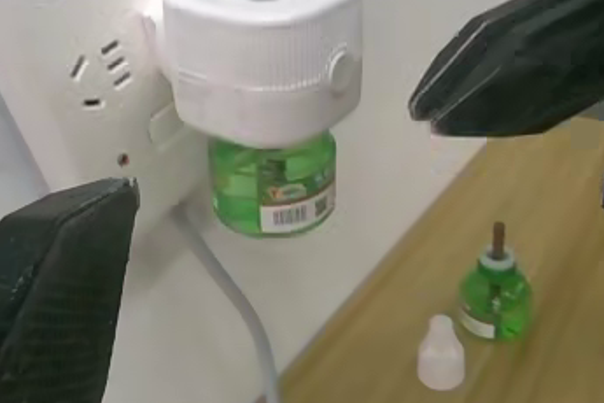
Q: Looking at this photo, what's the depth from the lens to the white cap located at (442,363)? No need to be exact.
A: 39 centimetres
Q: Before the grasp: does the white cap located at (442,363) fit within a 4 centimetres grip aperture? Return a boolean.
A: True
